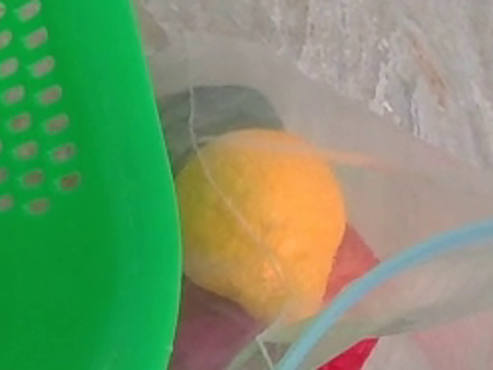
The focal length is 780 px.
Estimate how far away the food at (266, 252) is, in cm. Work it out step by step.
Physical size ≈ 6.3 cm
Edge pixels: (253, 130), (274, 320)
Size in pixels = √((274 - 253)² + (320 - 130)²) = 191 px
Depth = focal length · physical size / size in pixels = 780 · 6.3 / 191 = 25.7 cm
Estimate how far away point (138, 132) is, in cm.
18.7
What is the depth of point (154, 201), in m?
0.19
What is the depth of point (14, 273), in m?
0.20
